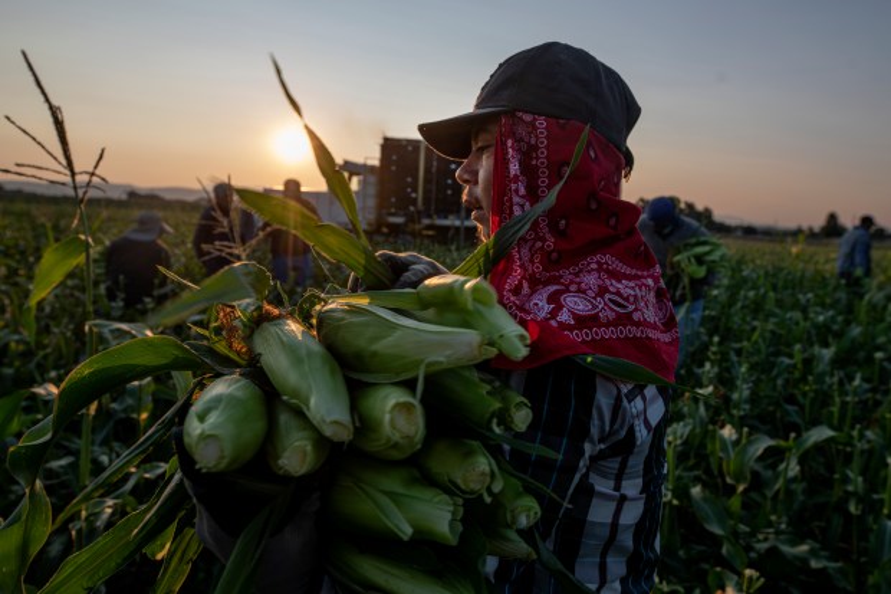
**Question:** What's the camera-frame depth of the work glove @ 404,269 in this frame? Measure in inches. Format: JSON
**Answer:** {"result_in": 44.6}

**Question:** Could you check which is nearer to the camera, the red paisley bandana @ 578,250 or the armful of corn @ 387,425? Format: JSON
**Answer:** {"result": "armful of corn"}

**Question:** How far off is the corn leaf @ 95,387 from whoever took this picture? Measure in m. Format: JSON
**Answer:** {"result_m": 0.965}

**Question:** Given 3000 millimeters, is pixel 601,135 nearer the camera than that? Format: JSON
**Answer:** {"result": true}

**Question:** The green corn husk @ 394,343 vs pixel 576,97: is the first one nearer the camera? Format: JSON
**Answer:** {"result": true}

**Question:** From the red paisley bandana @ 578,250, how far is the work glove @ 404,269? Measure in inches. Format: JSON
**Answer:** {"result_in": 11.6}

